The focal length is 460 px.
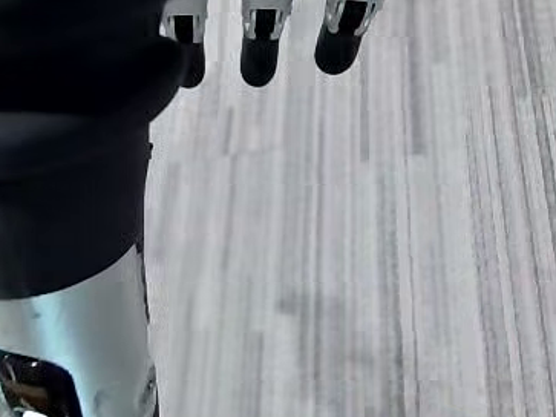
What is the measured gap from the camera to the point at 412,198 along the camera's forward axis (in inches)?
25.39

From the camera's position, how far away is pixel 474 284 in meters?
0.589

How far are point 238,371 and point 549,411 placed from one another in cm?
36.4

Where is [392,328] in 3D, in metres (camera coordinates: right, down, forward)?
(0.136, 0.145, 0.614)

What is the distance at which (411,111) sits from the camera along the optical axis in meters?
0.680

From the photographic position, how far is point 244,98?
0.841m

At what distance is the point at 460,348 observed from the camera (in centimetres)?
57.8

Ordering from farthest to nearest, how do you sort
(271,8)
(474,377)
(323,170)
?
(323,170), (474,377), (271,8)

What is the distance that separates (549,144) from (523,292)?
17.3cm

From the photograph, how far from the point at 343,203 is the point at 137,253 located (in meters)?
0.639

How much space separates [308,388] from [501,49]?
19.85 inches

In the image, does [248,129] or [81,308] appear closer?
[81,308]

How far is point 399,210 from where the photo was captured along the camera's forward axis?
0.649 m

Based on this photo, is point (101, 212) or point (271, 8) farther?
point (271, 8)

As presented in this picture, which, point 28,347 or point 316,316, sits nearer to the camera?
point 28,347

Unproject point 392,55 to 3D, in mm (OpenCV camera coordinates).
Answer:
(167, -228, 718)

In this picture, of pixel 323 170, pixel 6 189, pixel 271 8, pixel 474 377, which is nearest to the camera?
pixel 6 189

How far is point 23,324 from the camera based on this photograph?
0.053m

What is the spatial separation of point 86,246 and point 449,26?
2.418 feet

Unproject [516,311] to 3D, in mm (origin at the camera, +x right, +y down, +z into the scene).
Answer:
(253, 109, 564)

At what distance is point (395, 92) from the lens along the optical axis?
698mm

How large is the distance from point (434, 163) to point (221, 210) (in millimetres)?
336

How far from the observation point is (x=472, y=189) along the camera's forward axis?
0.618m
